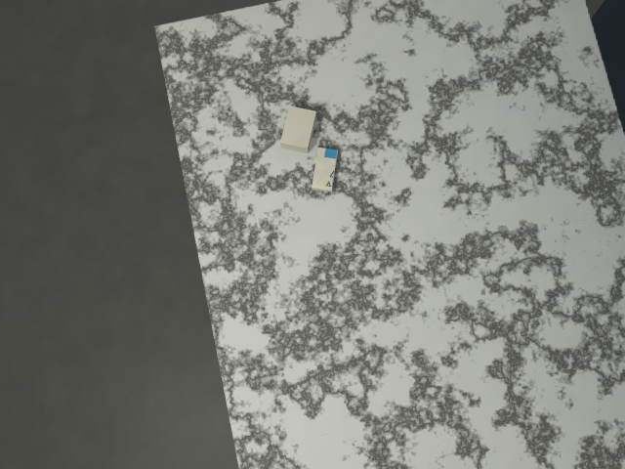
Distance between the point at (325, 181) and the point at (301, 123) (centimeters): 7.6
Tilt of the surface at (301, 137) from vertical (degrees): 90
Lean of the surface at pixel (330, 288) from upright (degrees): 90
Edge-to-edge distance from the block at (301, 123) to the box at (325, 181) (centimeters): 1.1
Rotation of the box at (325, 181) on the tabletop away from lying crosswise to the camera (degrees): 81
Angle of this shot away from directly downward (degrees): 10
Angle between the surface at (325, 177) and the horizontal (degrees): 0
